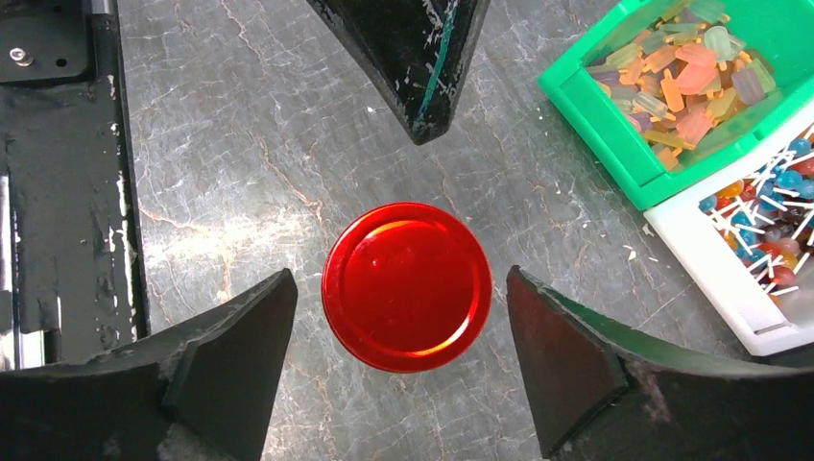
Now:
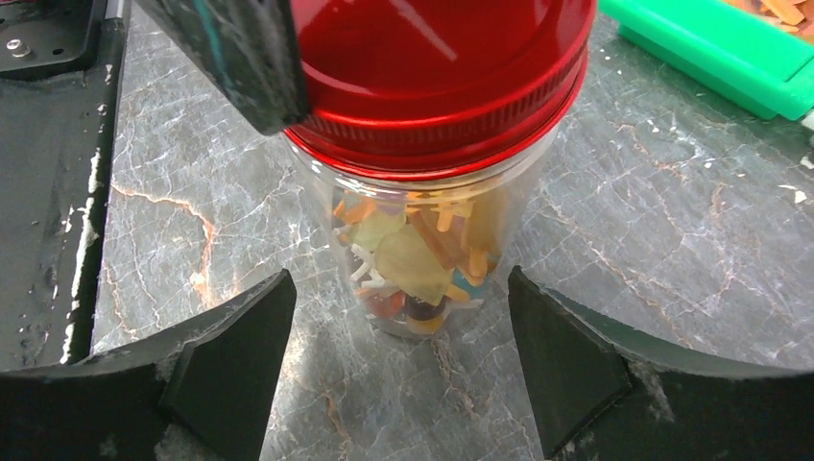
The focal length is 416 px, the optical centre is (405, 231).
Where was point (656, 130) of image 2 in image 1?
[558, 192]
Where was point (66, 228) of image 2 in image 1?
[110, 247]
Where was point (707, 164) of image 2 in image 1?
[584, 225]
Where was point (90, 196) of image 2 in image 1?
[124, 219]
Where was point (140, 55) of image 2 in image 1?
[138, 65]
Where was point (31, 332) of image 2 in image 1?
[105, 331]
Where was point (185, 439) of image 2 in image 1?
on the gripper
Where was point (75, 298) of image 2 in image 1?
[132, 306]
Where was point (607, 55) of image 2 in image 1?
[540, 114]
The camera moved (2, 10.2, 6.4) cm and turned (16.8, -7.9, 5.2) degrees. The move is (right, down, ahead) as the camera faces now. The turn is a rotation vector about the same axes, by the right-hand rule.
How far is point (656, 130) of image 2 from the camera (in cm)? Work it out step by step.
Match in image 1: (558, 192)
Lens distortion: small
Without the rotation = (558, 192) rotated by (-16.8, 7.9, -5.2) degrees = (631, 299)
Parallax in y = 299 - 130 = 169 px
Pixels from centre = 299 - 231 = 68 px
Depth = (focal length * move down - pixels from centre * move ahead) / parallax = (416 * 10.2 - 68 * 6.4) / 169 = (4243.2 - 435.2) / 169 = 3808 / 169 = 22.5 cm
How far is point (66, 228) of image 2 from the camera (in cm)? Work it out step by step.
Match in image 1: (110, 247)
Lens distortion: small
Without the rotation = (110, 247) rotated by (-16.8, 7.9, -5.2) degrees = (182, 392)
Parallax in y = 392 - 228 = 164 px
Pixels from centre = 392 - 231 = 161 px
Depth = (focal length * move down - pixels from centre * move ahead) / parallax = (416 * 10.2 - 161 * 6.4) / 164 = (4243.2 - 1030.4) / 164 = 3212.8 / 164 = 19.6 cm
